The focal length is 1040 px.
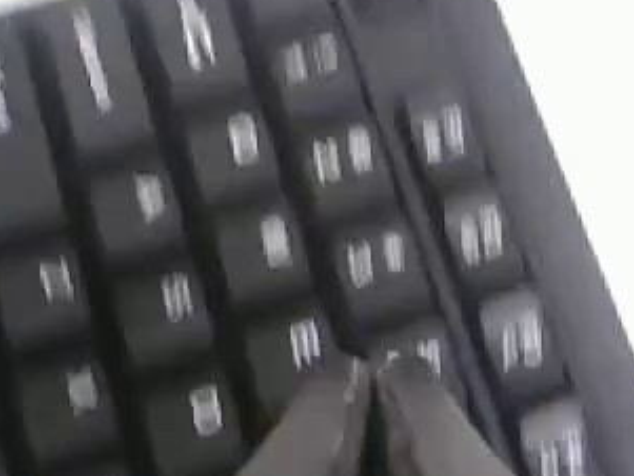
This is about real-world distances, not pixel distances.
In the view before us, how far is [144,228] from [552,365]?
2.90 inches

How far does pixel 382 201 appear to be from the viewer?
0.594 ft

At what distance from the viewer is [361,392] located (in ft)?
0.341

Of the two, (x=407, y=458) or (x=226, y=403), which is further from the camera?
(x=226, y=403)

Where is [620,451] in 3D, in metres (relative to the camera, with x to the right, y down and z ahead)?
(0.050, 0.035, 0.173)

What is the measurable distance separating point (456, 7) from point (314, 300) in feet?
0.201

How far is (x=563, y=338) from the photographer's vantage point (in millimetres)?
177

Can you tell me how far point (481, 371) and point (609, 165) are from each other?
2.16 inches

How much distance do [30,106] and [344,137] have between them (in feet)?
0.185

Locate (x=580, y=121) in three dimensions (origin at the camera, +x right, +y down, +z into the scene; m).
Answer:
(0.053, -0.024, 0.206)

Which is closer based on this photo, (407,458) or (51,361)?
(407,458)

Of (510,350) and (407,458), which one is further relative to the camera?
(510,350)

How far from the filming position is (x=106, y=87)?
0.187 m

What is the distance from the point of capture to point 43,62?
0.190m

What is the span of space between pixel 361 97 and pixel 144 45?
4.1 cm

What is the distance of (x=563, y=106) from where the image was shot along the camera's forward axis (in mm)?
207

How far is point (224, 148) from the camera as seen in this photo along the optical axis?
18.4 cm

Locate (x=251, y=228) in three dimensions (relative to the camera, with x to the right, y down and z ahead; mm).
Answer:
(-11, -2, 181)

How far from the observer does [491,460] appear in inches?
3.58

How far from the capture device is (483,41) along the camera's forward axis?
0.623 ft

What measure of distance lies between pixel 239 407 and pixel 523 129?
7.0 centimetres
